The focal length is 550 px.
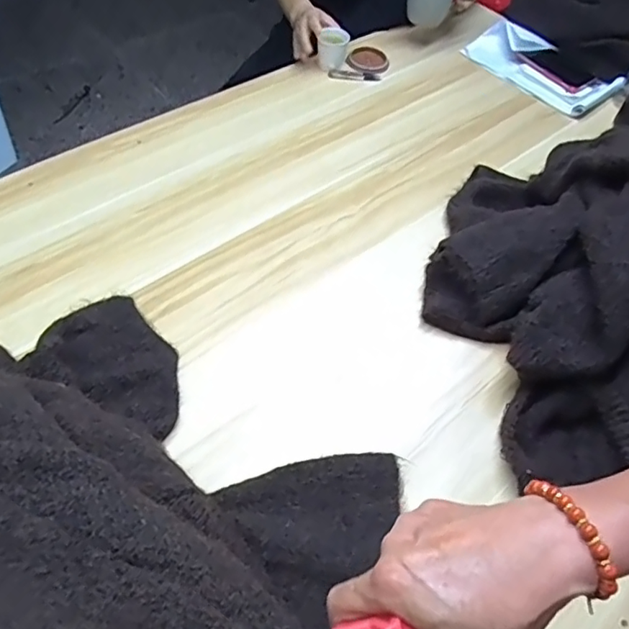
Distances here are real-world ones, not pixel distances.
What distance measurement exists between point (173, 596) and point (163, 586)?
0.012 metres

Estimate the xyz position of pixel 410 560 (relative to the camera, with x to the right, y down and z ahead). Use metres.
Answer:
(0.050, 0.127, 0.283)

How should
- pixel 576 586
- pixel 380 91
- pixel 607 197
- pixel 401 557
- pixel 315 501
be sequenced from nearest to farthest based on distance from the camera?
pixel 576 586 < pixel 401 557 < pixel 315 501 < pixel 607 197 < pixel 380 91

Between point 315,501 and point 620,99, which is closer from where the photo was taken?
point 315,501

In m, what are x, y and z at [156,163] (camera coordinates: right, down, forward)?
(-0.265, -0.254, 0.919)

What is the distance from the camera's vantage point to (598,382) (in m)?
0.616

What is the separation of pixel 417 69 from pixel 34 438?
94.0cm

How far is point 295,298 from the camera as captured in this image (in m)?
0.775

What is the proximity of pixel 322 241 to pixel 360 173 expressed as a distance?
0.513ft

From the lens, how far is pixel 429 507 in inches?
12.42

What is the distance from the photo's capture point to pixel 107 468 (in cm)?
43.2

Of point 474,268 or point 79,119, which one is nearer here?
point 474,268

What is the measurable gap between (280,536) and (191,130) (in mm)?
693

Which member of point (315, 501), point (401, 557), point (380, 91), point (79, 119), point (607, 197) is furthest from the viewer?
point (79, 119)

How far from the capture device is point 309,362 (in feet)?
2.438

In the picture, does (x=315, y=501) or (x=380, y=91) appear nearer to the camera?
(x=315, y=501)

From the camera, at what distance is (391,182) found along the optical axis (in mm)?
889

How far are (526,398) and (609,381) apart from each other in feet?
0.299

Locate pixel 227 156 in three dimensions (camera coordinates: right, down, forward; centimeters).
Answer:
(-14.4, -26.3, 91.1)

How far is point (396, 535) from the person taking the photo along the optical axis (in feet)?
0.995

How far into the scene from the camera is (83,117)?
196.5cm

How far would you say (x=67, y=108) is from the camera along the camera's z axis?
1.986 meters

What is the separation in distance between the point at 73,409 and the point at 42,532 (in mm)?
167
